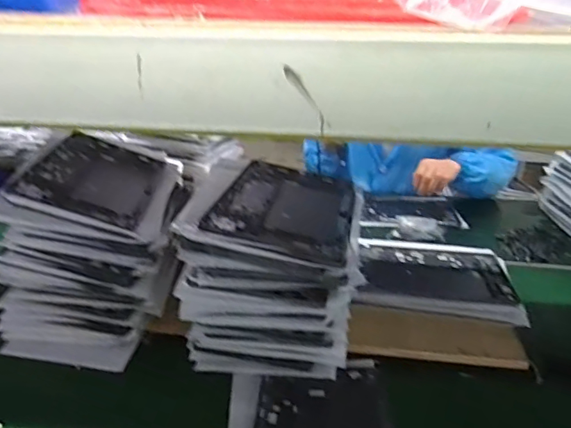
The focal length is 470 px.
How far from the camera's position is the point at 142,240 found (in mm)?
639

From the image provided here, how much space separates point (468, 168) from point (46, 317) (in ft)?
3.10

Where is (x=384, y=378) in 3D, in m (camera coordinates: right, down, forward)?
(0.139, 0.233, 0.668)

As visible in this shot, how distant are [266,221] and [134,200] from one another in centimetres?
24.3

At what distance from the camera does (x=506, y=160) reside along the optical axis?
1159mm

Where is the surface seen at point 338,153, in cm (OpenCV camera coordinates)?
(14.3, -16.5, 128.9)

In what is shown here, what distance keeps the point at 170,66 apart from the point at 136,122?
38mm

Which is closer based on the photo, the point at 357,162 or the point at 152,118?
the point at 152,118

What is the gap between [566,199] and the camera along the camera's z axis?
102.6cm

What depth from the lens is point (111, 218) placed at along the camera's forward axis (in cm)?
63.7

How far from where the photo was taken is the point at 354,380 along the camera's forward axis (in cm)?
64.4

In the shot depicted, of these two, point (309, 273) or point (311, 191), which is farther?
point (311, 191)

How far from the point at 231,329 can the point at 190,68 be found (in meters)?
0.43

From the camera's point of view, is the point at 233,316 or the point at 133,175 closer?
the point at 233,316

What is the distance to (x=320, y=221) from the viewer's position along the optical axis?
603 mm

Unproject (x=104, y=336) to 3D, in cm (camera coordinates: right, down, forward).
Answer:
(-26.2, 17.8, 68.4)

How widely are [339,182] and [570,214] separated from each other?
590 millimetres

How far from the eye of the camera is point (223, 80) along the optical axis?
0.25 metres

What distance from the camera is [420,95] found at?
0.24 meters

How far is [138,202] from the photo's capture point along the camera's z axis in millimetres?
711

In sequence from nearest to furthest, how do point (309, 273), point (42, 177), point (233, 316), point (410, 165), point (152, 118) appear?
point (152, 118) < point (309, 273) < point (233, 316) < point (42, 177) < point (410, 165)

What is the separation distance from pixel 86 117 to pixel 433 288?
0.63 meters

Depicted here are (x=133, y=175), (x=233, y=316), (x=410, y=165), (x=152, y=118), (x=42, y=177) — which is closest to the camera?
(x=152, y=118)
